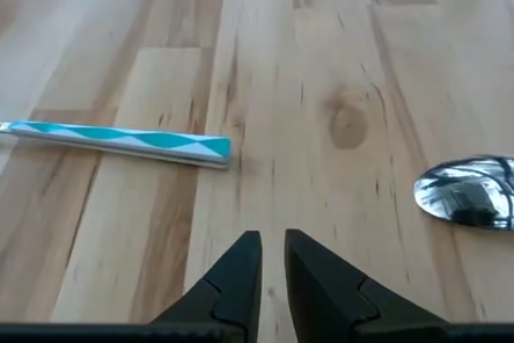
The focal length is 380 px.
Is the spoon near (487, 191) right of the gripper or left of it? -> Right
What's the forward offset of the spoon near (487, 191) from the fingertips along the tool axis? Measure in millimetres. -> Approx. 35 millimetres
